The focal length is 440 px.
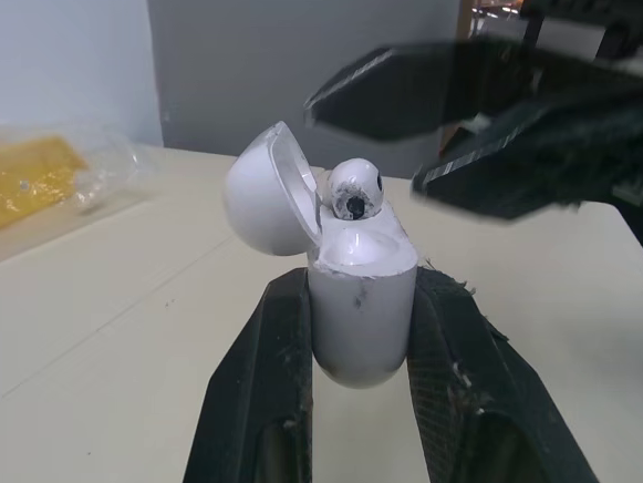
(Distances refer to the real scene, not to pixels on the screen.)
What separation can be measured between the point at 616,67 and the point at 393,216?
0.077 metres

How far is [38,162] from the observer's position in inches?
17.61

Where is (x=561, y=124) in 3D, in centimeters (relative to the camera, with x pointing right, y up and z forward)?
(5.2, 2.5, 9.4)

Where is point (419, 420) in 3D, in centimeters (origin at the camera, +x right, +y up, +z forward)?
(1.7, -3.1, 7.6)

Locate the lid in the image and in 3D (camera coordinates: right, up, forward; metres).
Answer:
(269,191), at (-0.009, 0.009, 0.076)

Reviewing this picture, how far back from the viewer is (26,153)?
439 millimetres

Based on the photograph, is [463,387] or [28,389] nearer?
[463,387]

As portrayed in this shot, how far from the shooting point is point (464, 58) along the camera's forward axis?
0.136 m

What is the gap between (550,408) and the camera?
6.2cm

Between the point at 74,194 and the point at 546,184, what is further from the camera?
the point at 74,194

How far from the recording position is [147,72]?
79.1cm

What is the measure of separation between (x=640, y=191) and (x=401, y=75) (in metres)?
0.070

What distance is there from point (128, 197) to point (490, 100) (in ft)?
1.540

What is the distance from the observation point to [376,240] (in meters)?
0.078

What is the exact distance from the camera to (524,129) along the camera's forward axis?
89 millimetres

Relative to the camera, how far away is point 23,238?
1.355 feet

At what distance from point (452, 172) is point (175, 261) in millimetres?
329

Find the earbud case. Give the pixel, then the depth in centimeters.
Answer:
(360, 308), 7.4 centimeters

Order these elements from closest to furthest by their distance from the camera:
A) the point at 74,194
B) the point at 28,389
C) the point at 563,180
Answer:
the point at 563,180
the point at 28,389
the point at 74,194
